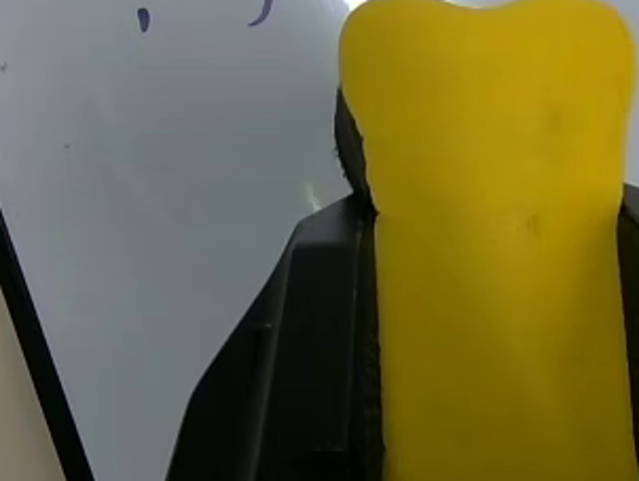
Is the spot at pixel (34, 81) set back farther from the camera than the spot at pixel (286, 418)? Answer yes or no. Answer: Yes
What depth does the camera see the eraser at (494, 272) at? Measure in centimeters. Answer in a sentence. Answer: The depth of the eraser at (494, 272) is 7.9 centimetres.
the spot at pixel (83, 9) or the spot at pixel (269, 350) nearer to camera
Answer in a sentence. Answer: Depth-wise, of the spot at pixel (83, 9) and the spot at pixel (269, 350), the nearer is the spot at pixel (269, 350).
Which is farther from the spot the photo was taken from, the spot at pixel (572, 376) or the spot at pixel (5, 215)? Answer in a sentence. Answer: From the camera's viewpoint, the farther of the spot at pixel (572, 376) and the spot at pixel (5, 215) is the spot at pixel (5, 215).
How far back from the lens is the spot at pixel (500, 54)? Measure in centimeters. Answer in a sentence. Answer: The camera's distance to the spot at pixel (500, 54) comes out to 8.7 centimetres.
